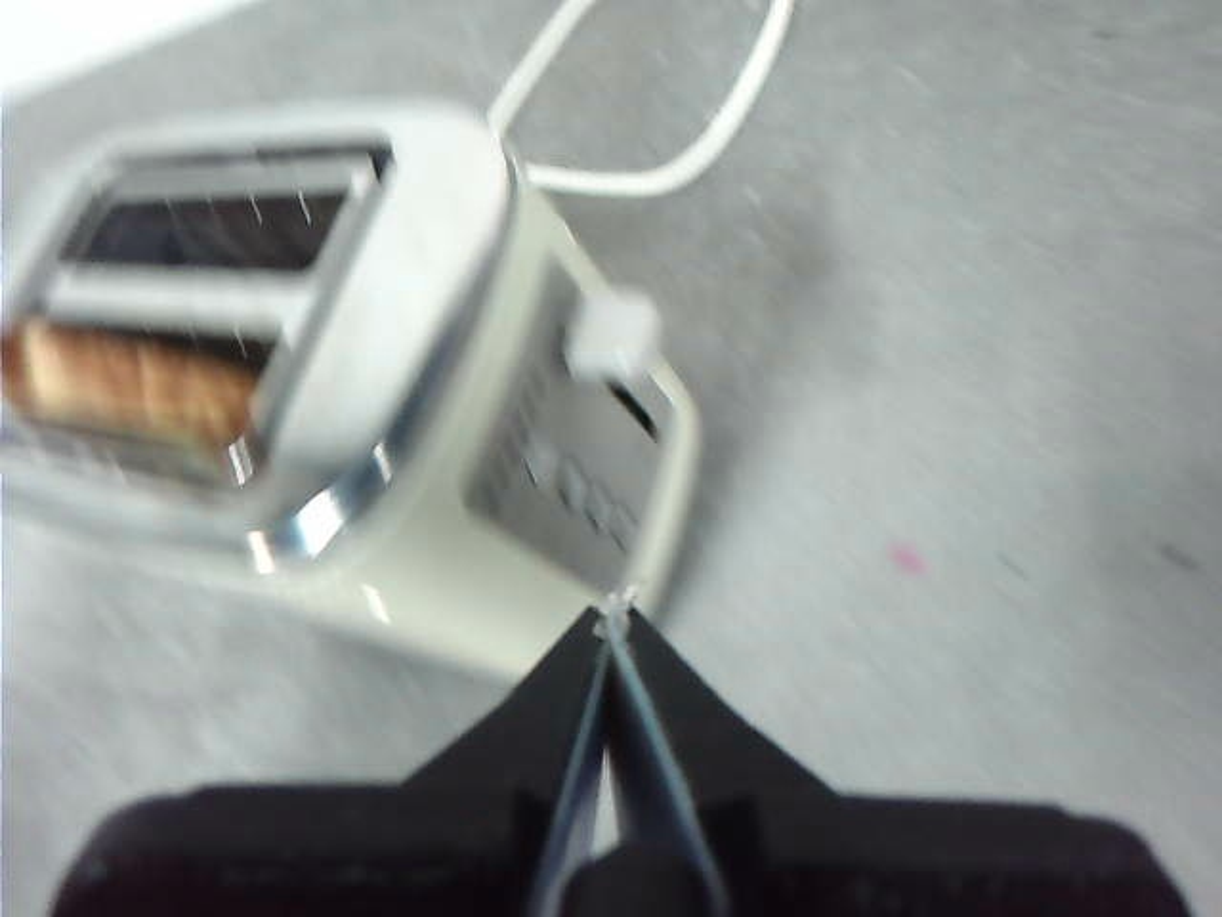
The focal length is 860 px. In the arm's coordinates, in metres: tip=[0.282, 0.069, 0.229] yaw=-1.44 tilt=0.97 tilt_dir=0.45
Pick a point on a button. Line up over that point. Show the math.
Button: at (611, 335)
Where the gripper would land: (871, 814)
Gap right in the image: about -0.034 m
Gap up in the image: about 0.114 m
Image right, in the arm's axes = (cos(yaw), sin(yaw)) = (cos(-1.44), sin(-1.44)) = (0.130, -0.991)
Image up, in the arm's axes = (-sin(yaw), cos(yaw)) = (0.991, 0.130)
Move = gap right * image right + gap up * image up = -0.034 * (0.130, -0.991) + 0.114 * (0.991, 0.130) = (0.109, 0.049) m
Goal = tip + move = (0.282, 0.069) + (0.109, 0.049) = (0.391, 0.118) m
Length of the move = sqrt(0.109^2 + 0.049^2) = 0.120 m
Already lined up (within 0.02 m)? 0.120 >= 0.02, so no
